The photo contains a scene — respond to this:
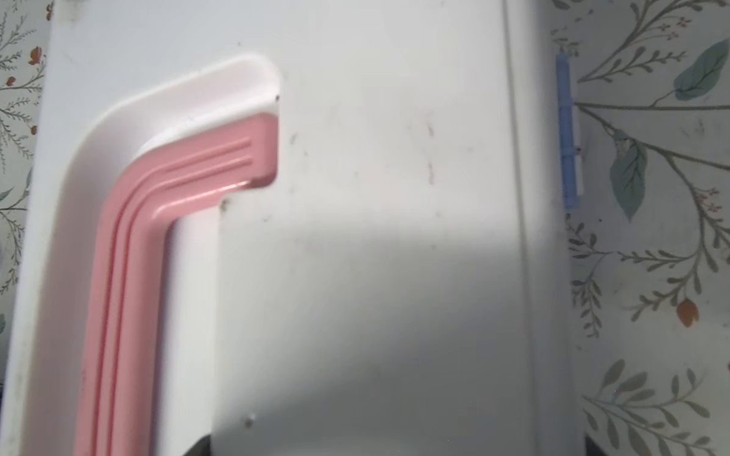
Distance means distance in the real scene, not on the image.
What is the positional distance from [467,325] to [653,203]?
153 mm

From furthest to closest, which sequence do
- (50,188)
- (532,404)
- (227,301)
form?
(50,188) > (227,301) > (532,404)

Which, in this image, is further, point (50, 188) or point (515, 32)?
point (50, 188)

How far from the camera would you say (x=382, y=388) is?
7.6 centimetres

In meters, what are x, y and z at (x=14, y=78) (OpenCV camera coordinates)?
(-0.301, -0.121, 0.379)

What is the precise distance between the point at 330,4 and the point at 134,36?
0.054m

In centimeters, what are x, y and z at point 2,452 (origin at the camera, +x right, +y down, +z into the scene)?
(-8.5, 5.0, 10.4)

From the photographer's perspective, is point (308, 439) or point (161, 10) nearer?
point (308, 439)

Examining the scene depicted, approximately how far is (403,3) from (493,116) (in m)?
0.031

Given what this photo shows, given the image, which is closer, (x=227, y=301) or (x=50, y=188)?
(x=227, y=301)

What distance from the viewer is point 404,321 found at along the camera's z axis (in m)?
0.077

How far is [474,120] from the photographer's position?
7.8 centimetres

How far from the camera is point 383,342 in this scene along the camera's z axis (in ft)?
0.255

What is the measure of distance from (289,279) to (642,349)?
0.164 meters

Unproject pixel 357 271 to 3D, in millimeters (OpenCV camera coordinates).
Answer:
(-1, 8, 81)

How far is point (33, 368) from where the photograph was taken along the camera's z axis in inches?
4.13

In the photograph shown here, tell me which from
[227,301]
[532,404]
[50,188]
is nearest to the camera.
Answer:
[532,404]

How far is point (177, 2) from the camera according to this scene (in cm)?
10.6

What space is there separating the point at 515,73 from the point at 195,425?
10.2 centimetres

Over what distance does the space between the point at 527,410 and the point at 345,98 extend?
0.067 m

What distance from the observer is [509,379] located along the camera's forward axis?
0.070 m

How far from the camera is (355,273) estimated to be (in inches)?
3.21

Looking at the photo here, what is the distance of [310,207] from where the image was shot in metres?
0.087
